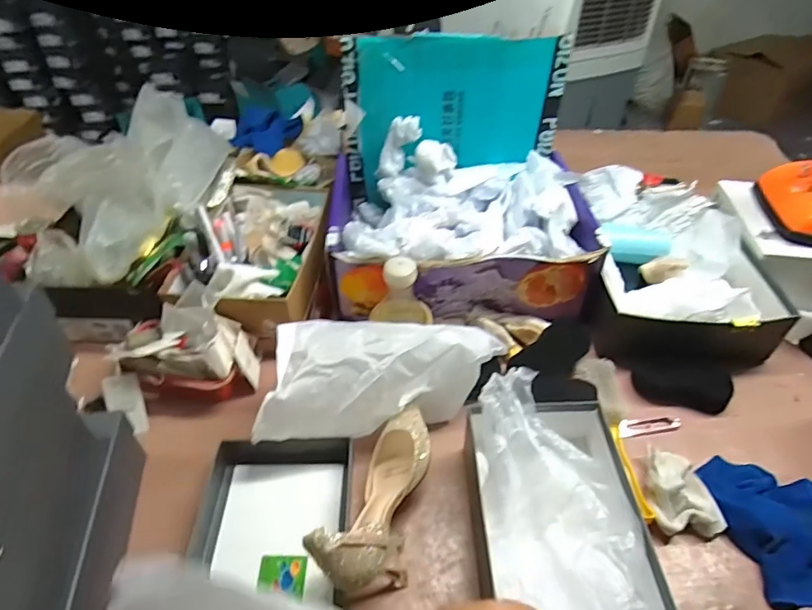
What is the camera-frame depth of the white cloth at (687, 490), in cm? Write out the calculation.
Edges: (655, 449), (699, 536)
Real size across the view ≈ 11.5 cm
Size in pixels = √((699 - 655)² + (536 - 449)²) = 97 px
Focal length ≈ 500 px
Distance = focal length · real size / size in pixels = 500 · 11.5 / 97 = 59.3 cm
